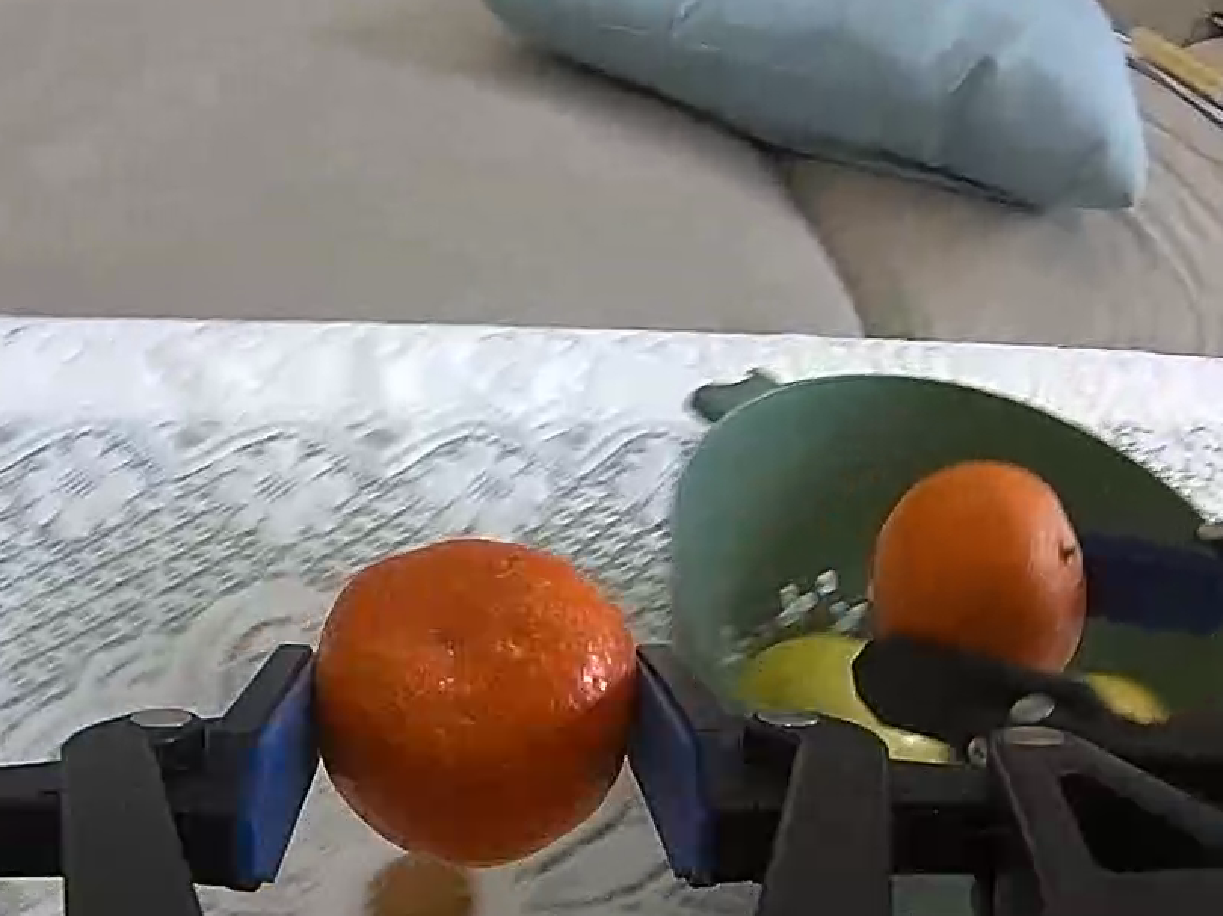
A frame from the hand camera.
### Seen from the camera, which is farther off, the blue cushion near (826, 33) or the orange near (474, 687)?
The more distant is the blue cushion.

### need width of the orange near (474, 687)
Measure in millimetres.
roughly 39 millimetres

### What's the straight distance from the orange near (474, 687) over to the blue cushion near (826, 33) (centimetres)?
About 65.1 centimetres, straight-line.

